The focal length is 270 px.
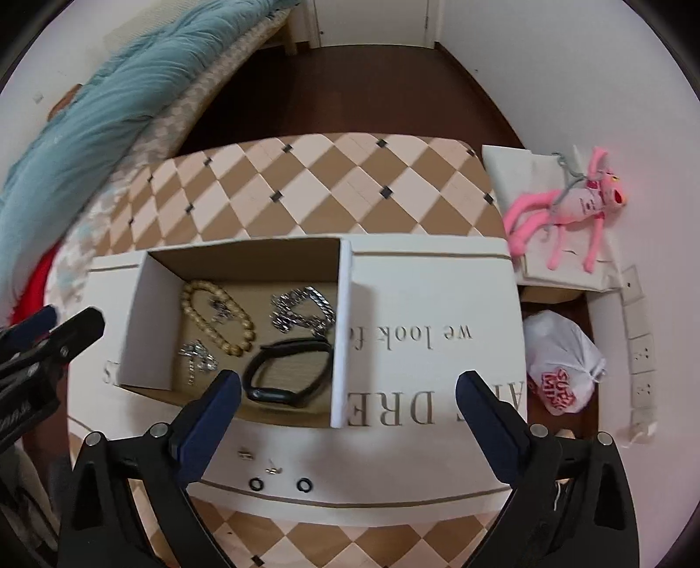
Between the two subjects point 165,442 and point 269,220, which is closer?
point 165,442

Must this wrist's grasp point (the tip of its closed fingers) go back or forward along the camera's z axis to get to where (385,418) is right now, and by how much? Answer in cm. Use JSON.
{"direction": "forward", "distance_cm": 7.2}

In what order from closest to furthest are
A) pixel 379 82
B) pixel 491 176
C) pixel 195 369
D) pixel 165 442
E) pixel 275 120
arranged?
1. pixel 165 442
2. pixel 195 369
3. pixel 491 176
4. pixel 275 120
5. pixel 379 82

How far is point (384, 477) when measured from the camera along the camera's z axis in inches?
7.23

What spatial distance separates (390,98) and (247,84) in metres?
0.909

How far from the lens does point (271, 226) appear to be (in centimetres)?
26.6

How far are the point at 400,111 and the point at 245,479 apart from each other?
4.361 ft

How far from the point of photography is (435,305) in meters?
0.230

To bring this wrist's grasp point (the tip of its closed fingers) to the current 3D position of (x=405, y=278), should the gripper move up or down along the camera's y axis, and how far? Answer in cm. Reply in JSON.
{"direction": "up", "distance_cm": 5.4}

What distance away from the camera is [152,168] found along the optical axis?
1.076ft

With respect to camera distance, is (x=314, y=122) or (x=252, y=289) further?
(x=314, y=122)

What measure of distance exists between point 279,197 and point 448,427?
28.3 centimetres

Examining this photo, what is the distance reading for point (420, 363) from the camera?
0.214m

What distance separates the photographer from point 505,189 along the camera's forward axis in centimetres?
56.1

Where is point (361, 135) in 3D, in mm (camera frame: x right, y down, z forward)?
(18, -210, 306)

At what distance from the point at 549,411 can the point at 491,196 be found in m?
0.640

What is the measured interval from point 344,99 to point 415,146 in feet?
3.492

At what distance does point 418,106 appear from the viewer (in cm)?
100.6

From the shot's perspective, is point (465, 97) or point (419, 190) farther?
point (465, 97)

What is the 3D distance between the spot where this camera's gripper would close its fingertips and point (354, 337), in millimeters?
96

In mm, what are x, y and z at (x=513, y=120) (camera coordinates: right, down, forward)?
(707, -756, 804)

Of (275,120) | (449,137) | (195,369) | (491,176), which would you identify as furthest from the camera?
(275,120)

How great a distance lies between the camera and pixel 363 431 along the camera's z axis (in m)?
0.198

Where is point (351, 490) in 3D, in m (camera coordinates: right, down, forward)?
(0.003, 0.159, 0.181)

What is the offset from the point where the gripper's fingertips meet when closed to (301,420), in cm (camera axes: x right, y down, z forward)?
(-3.0, 4.1, 2.6)

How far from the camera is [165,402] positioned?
147 mm

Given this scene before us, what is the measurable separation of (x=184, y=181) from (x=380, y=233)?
286 millimetres
